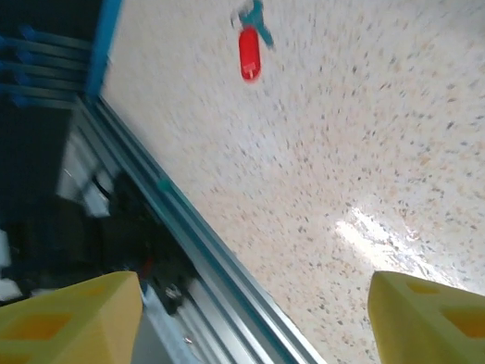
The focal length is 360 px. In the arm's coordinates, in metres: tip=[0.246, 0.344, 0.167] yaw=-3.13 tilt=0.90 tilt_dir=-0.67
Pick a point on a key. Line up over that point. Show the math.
Key: at (247, 54)
Where the gripper would land: (448, 224)
Gap right in the picture ≈ -0.157 m
Gap up in the picture ≈ 0.137 m
Picture right, in the arm's axes = (cos(yaw), sin(yaw)) = (cos(-3.13), sin(-3.13)) = (-1.000, -0.012)
Picture up, in the arm's axes = (-sin(yaw), cos(yaw)) = (0.012, -1.000)
Move = gap right * picture right + gap up * picture up = -0.157 * (-1.000, -0.012) + 0.137 * (0.012, -1.000) = (0.159, -0.135) m
New position = tip + move = (0.246, 0.344) + (0.159, -0.135) = (0.405, 0.209) m
Distance to move = sqrt(0.159^2 + (-0.135)^2) = 0.209 m
Lined up to begin with (within 0.02 m)? 0.209 >= 0.02, so no
